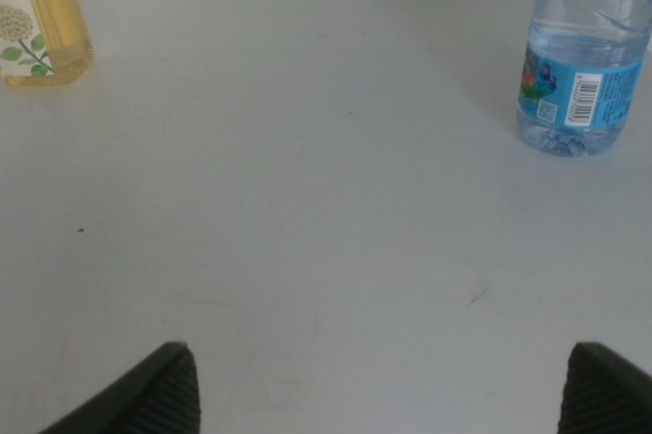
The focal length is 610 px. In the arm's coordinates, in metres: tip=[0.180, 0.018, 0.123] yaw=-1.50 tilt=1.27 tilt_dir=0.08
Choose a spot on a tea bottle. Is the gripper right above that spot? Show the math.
Tea bottle: at (38, 34)
Where the gripper would land: below the picture
Offset right in the picture ~ -0.221 m
Offset up in the picture ~ 0.331 m
Picture right, in the arm's axes = (cos(yaw), sin(yaw)) = (cos(-1.50), sin(-1.50)) = (0.071, -0.997)
Picture up, in the arm's axes = (-sin(yaw), cos(yaw)) = (0.997, 0.071)
Move = offset right * picture right + offset up * picture up = -0.221 * (0.071, -0.997) + 0.331 * (0.997, 0.071) = (0.314, 0.244) m
Goal = tip + move = (0.180, 0.018) + (0.314, 0.244) = (0.494, 0.262) m
Length of the move = sqrt(0.314**2 + 0.244**2) = 0.398 m
Lined up (within 0.02 m)? 0.398 >= 0.02, so no
